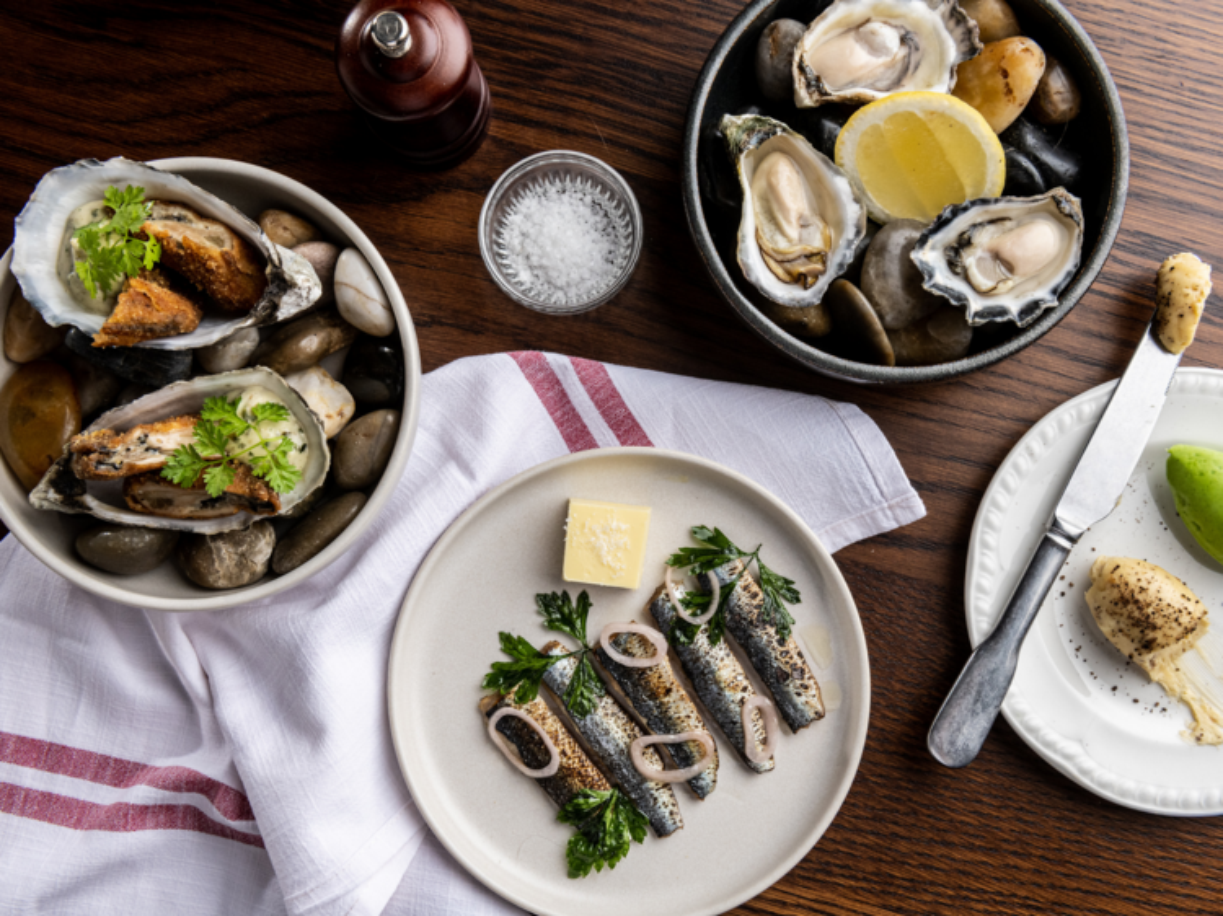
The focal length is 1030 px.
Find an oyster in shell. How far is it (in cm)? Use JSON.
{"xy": [167, 188], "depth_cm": 39.1}
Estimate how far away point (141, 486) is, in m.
0.397
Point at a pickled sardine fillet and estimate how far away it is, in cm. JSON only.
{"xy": [615, 748], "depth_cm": 45.5}
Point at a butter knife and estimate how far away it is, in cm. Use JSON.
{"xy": [1057, 546], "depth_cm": 44.3}
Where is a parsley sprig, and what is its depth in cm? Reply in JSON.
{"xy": [219, 455], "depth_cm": 38.5}
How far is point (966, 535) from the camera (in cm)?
46.1
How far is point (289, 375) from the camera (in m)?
0.418
